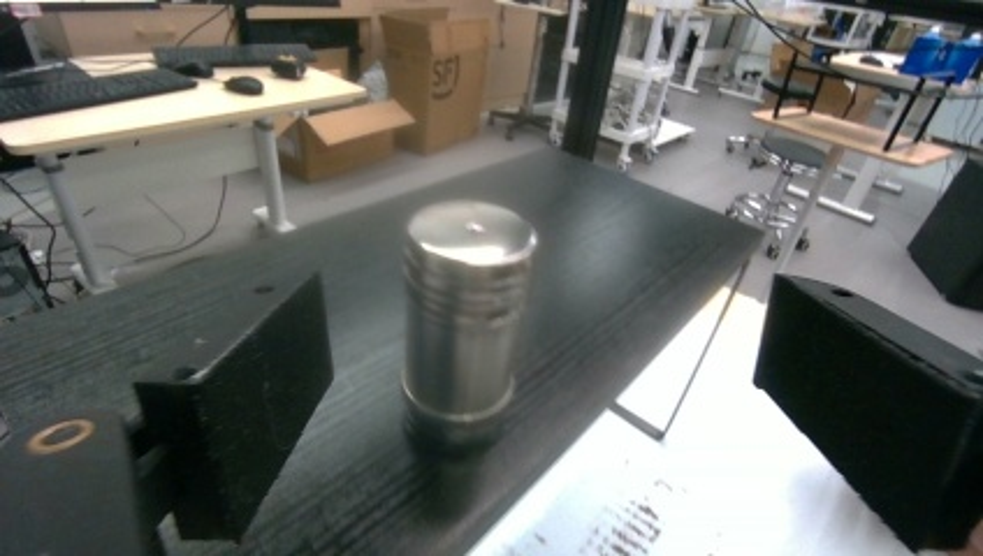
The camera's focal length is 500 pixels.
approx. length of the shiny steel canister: 8.6 centimetres.
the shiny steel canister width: 3.6 centimetres.
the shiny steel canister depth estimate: 14.8 centimetres.
